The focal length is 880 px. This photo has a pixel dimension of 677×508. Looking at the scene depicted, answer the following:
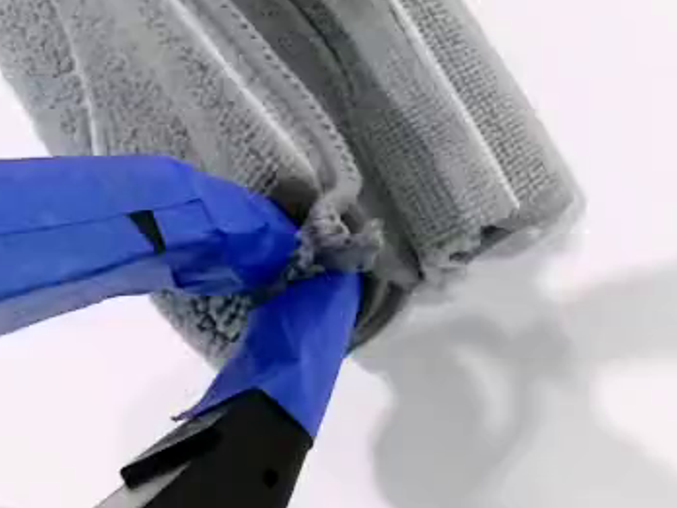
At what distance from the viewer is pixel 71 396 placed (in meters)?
0.258

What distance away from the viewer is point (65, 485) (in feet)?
0.874

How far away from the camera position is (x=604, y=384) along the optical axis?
191 mm

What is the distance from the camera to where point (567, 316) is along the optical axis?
7.46 inches

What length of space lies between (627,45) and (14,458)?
8.29 inches

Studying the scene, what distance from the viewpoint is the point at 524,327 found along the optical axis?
7.65 inches

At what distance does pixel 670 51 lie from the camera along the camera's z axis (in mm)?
165

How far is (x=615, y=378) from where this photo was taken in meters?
0.189

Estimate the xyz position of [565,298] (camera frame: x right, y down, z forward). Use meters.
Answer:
(0.049, 0.010, 0.188)

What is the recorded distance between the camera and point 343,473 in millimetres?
225

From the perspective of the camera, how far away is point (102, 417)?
0.835 ft

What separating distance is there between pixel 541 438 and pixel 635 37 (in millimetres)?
92

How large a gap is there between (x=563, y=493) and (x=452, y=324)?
46mm

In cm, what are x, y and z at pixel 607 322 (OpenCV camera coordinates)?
(5.8, 1.5, 18.6)

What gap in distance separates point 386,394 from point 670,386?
0.215 feet

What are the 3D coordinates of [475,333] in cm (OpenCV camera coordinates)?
(3.1, 1.8, 20.0)
